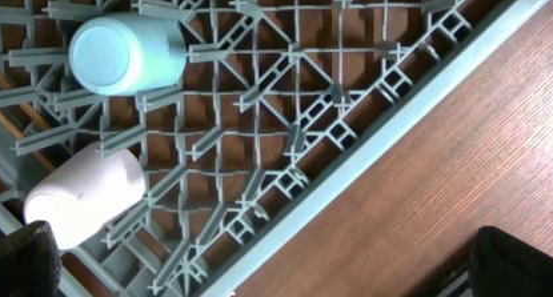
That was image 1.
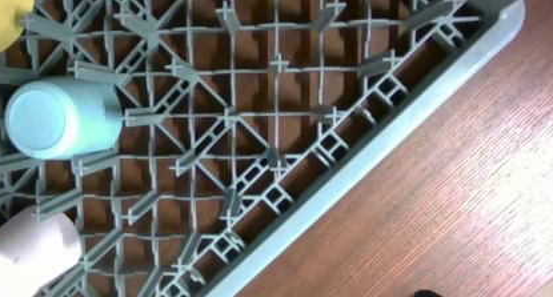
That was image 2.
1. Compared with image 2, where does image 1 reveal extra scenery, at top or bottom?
Bottom
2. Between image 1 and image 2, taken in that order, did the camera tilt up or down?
Up
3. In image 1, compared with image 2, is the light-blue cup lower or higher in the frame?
Higher
